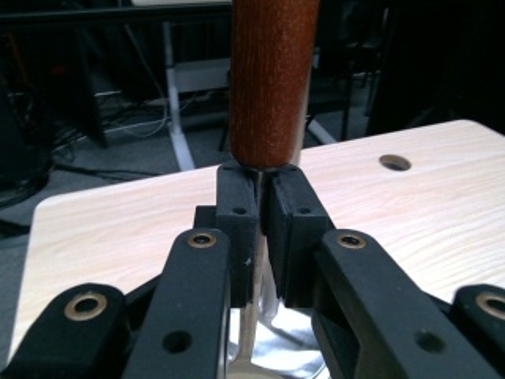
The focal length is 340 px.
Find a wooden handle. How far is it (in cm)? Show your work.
Position in the image: (273, 22)
Endpoints: (230, 82), (306, 85)
Apparent size = sqrt((306 - 230)**2 + (85 - 82)**2) = 76 px
Physical size ~ 2.0 cm
Depth = focal length * physical size / apparent size = 340 * 2.0 / 76 = 8.9 cm
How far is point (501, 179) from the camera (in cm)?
52.6
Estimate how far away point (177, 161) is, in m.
1.732
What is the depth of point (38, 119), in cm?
184.6
